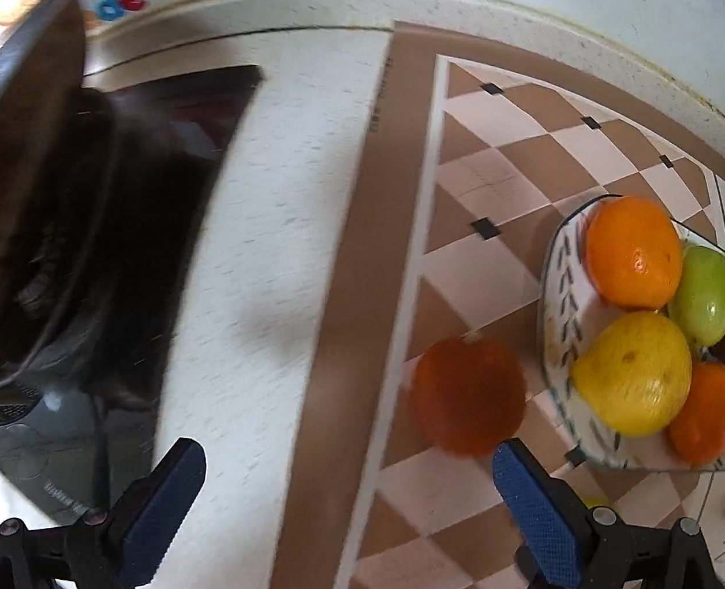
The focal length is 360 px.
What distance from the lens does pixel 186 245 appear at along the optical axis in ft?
0.666

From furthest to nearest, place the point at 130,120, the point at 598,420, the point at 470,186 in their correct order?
the point at 130,120
the point at 470,186
the point at 598,420

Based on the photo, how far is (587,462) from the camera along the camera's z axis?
16.5cm

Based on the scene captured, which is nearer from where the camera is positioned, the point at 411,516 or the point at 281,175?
the point at 411,516

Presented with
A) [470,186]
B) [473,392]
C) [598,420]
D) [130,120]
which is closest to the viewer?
[473,392]

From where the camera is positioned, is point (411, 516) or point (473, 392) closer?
point (473, 392)

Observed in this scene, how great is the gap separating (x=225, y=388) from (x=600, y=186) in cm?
27.9

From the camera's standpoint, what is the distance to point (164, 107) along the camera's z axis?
232 millimetres

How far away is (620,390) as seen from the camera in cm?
12.3

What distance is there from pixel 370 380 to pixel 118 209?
0.218 metres

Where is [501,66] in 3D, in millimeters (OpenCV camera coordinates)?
(110, -185, 223)

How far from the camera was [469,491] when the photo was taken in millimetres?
167

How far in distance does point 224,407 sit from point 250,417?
17 mm

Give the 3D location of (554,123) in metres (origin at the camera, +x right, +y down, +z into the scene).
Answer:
(0.140, -0.130, 0.211)

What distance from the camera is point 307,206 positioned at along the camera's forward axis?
0.675 feet

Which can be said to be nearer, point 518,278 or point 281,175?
point 518,278

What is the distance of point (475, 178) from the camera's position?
8.00 inches

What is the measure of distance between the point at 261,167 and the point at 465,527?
253 mm

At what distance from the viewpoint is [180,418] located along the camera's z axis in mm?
185

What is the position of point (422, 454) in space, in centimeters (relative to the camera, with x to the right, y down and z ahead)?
(3.3, 8.5, 17.3)

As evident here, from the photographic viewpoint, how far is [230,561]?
0.537ft

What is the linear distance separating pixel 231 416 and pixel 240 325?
5.2 cm

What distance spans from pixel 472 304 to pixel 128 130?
0.980 feet
